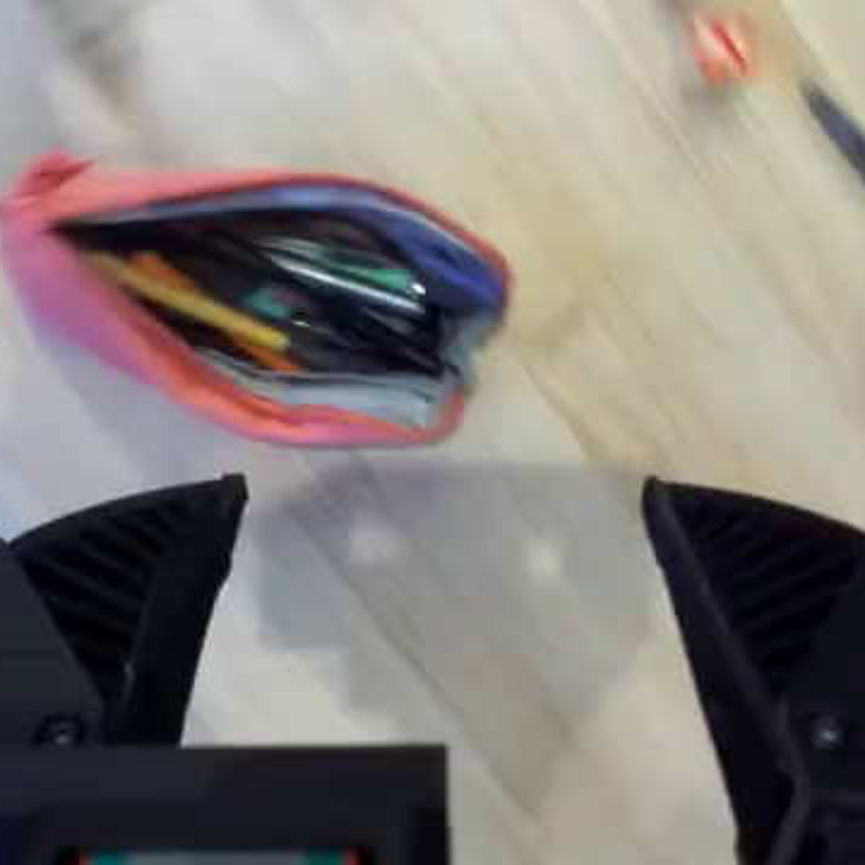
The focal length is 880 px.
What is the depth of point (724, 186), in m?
0.461
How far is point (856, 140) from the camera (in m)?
0.466
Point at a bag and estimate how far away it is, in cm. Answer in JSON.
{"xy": [284, 291], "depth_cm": 40.1}
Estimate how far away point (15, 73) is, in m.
0.423
